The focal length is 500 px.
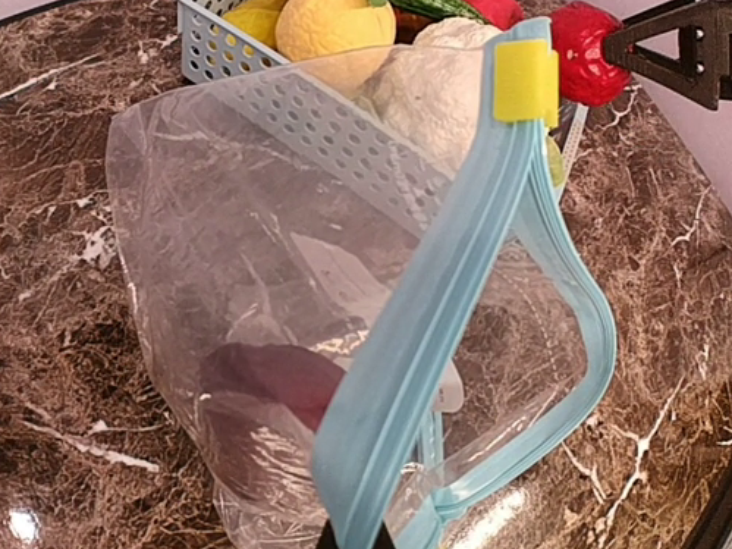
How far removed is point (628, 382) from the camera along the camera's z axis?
393 millimetres

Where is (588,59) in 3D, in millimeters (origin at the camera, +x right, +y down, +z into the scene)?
(141, -134, 276)

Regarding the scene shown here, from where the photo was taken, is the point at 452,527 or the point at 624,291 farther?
the point at 624,291

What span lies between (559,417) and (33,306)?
286 millimetres

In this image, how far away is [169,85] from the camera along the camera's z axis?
0.349m

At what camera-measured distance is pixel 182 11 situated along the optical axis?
28.7cm

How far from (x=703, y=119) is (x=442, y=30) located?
54.6 centimetres

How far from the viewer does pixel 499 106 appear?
8.4cm

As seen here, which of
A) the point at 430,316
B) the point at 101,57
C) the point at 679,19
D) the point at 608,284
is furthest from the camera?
the point at 608,284

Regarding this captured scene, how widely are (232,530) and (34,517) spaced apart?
0.377 feet

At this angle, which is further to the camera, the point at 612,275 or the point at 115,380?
the point at 612,275

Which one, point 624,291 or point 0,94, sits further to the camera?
point 624,291

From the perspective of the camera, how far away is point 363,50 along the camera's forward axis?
0.901 feet

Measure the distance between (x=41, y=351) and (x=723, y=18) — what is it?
44.1 centimetres

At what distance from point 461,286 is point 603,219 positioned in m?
0.447

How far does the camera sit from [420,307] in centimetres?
7.7

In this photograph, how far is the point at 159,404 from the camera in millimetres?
266

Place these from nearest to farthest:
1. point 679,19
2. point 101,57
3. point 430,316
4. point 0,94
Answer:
1. point 430,316
2. point 679,19
3. point 0,94
4. point 101,57

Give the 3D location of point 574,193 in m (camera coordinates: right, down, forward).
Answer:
(0.203, -0.078, 0.458)

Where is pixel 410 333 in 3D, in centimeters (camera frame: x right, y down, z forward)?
(0.7, 0.9, 7.6)

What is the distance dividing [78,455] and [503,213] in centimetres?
26.6

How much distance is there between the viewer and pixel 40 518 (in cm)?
21.6

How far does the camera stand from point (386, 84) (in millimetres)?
285
